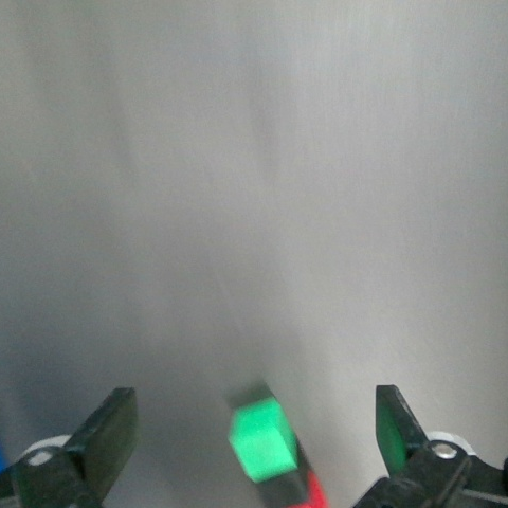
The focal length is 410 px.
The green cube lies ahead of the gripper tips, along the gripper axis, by 10.8 cm.
